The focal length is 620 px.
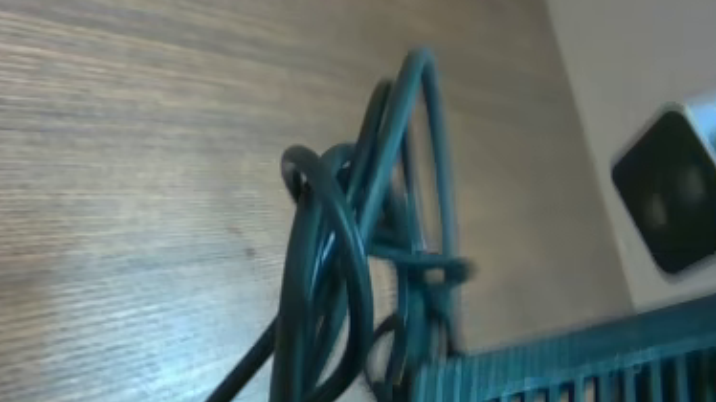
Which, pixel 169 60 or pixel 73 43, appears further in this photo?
pixel 169 60

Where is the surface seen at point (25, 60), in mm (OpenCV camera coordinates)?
(-120, -51, 214)

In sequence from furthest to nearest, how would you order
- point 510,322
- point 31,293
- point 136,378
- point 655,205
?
point 510,322, point 136,378, point 31,293, point 655,205

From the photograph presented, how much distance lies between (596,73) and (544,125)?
14.8 cm

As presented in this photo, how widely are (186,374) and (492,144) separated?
36.2cm

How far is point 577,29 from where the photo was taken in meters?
0.748

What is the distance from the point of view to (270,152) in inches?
12.08

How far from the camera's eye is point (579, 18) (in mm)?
746

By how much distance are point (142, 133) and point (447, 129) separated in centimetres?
26.6

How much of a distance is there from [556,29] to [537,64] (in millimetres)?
114

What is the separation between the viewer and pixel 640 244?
72.7 centimetres

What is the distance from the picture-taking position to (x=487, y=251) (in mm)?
467

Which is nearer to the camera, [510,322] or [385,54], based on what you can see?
[385,54]

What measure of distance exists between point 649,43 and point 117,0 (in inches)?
24.28

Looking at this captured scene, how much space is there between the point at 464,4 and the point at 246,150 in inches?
13.10

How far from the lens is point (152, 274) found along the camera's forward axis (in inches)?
9.17

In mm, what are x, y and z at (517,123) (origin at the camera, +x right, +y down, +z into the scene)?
(142, -69, 584)

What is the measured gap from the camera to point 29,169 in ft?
0.670

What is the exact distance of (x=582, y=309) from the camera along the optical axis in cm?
59.4

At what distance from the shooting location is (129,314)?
8.68 inches

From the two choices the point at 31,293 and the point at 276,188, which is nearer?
the point at 31,293

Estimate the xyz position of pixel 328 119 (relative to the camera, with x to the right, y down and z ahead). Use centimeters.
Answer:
(-1.8, -4.5, 35.3)

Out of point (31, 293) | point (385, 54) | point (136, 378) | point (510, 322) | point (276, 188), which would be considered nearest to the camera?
point (31, 293)
